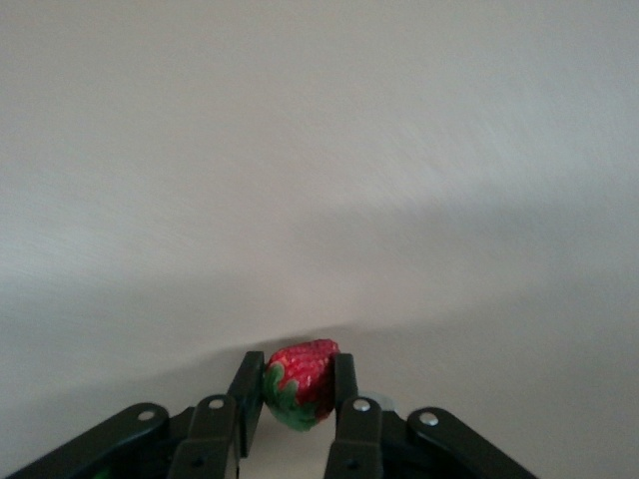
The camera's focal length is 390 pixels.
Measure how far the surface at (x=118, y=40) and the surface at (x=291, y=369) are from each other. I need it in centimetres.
My estimate is 16.7 cm.

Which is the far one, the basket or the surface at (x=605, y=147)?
I'd need a view that shows the basket, and this one doesn't.

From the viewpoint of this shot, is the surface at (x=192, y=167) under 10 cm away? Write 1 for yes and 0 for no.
0

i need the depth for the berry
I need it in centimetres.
It's about 14.1 cm away.

